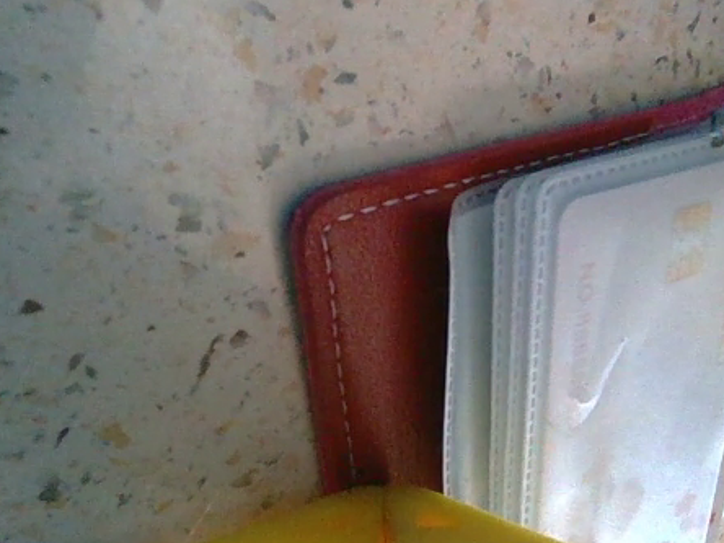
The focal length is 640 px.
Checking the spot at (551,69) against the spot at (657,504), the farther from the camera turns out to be the spot at (657,504).
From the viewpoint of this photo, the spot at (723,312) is 10.1 cm away.
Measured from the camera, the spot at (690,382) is 10.2 cm away.
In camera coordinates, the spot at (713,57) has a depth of 10.7 cm.
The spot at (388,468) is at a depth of 8.7 cm.
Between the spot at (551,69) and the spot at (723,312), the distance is 4.9 cm.
